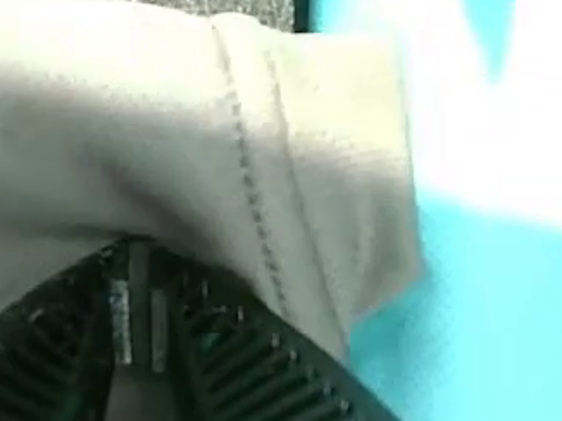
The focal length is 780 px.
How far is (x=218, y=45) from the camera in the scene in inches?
4.53

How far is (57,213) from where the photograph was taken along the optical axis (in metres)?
0.12

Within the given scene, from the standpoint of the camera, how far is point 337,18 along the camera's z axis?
12.3 centimetres

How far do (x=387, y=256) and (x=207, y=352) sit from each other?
1.43 inches

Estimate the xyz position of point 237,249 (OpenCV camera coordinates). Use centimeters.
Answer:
(-0.7, 0.6, 11.8)

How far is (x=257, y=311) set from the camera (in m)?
0.11

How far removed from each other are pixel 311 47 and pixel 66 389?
0.203 feet

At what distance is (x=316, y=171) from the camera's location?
120mm

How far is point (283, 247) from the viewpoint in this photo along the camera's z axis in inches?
4.67

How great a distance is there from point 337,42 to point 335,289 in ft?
0.12

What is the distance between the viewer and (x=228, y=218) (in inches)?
4.60

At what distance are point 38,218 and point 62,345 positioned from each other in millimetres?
26

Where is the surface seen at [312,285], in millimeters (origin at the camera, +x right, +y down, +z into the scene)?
(5, 11, 120)

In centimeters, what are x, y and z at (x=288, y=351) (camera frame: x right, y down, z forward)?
(0.1, 1.8, 10.4)

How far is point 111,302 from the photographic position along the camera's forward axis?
0.386ft

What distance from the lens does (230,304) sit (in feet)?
0.37
